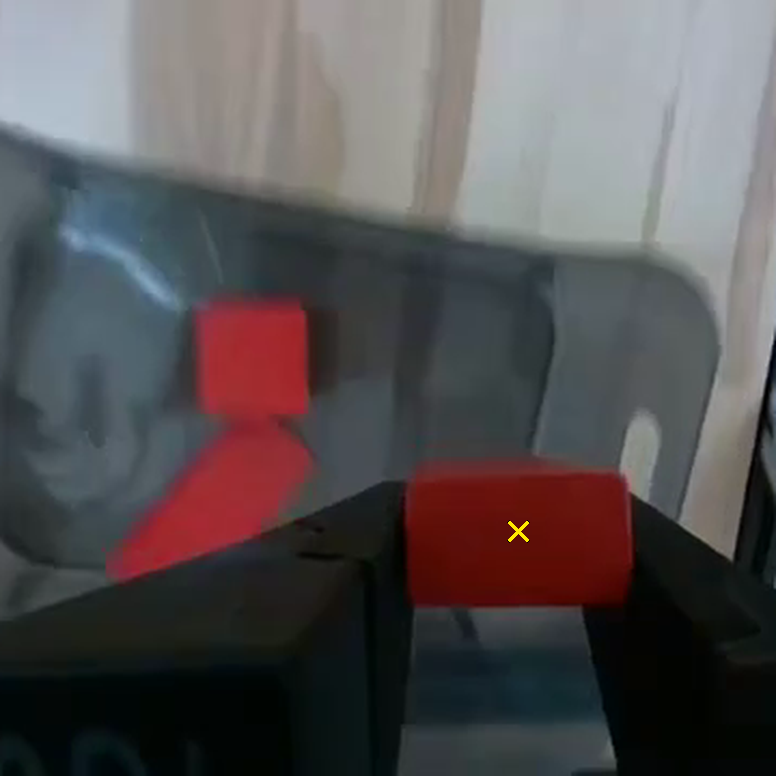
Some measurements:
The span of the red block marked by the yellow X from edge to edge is 1.7 centimeters.
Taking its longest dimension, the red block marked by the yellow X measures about 2.7 centimeters.
